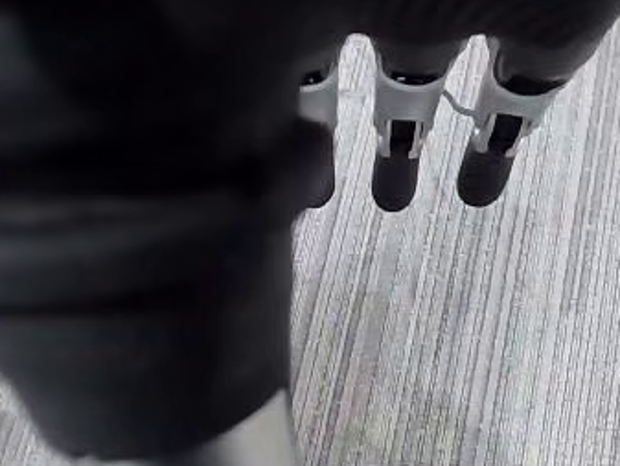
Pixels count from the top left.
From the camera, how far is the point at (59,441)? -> roughly 7.2 centimeters
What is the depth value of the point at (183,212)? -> roughly 5.8 centimeters
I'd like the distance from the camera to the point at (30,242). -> roughly 5.4 centimeters
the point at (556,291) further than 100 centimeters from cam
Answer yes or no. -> no
